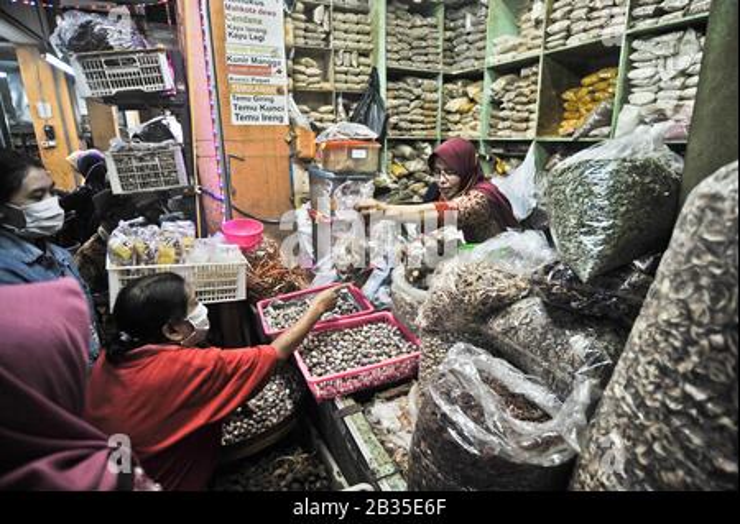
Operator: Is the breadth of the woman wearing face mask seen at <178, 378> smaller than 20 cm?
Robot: Nope
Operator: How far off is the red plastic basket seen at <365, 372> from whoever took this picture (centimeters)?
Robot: Approximately 154 cm
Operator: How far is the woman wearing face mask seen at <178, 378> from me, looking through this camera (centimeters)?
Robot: Approximately 126 cm
